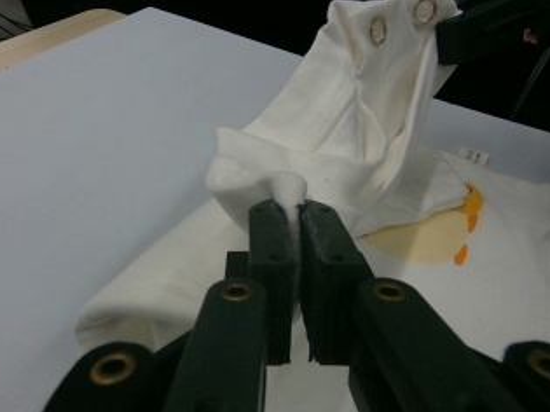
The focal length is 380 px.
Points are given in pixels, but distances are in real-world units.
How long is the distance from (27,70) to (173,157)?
0.20m

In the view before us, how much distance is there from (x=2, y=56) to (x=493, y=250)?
1.660ft

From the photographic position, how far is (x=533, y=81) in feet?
2.67

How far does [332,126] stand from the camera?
16.7cm

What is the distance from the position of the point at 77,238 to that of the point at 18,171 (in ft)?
0.27

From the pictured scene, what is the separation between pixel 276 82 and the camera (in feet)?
1.22

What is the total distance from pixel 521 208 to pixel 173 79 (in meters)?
0.31

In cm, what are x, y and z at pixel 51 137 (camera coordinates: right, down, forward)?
(-17.4, -5.4, 28.5)

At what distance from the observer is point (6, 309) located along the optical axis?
0.19m

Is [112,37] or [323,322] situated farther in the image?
[112,37]

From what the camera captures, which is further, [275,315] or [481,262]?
[481,262]

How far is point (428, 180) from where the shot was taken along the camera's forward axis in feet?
0.91

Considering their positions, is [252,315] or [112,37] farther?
[112,37]

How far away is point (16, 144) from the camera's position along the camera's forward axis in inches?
10.88

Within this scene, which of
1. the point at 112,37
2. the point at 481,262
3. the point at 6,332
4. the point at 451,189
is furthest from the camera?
the point at 112,37

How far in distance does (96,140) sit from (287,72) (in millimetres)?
199

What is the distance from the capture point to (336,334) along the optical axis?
0.08 meters

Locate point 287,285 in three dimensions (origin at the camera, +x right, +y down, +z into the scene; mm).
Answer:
(2, 16, 78)

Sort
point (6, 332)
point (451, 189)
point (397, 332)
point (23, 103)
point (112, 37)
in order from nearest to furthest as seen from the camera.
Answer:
point (397, 332) → point (6, 332) → point (451, 189) → point (23, 103) → point (112, 37)

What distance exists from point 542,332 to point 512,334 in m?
0.02

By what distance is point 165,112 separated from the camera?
0.32 metres

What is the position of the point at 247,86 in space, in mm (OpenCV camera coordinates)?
(-27, -114, 361)

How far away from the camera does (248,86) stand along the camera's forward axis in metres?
0.36
